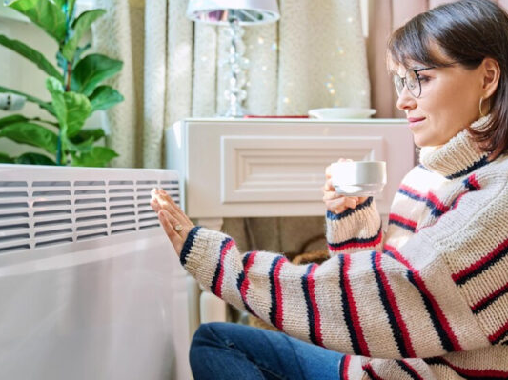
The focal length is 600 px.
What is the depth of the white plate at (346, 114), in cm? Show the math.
Edge pixels: (307, 113), (375, 113)
True size ≈ 17.9 cm
Size in pixels = 375 - 307 = 68 px
Distance from the camera = focal length * true size / size in pixels = 600 * 17.9 / 68 = 157.9 cm
